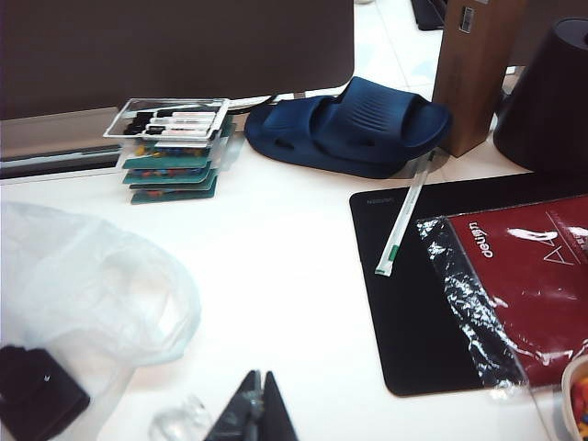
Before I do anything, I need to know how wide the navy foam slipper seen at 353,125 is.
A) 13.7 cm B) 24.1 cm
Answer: A) 13.7 cm
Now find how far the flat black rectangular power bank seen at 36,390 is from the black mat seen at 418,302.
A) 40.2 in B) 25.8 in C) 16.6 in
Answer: C) 16.6 in
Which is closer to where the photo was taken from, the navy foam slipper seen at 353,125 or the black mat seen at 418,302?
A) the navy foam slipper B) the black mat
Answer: B) the black mat
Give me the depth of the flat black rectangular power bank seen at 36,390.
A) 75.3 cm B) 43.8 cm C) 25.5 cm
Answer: B) 43.8 cm
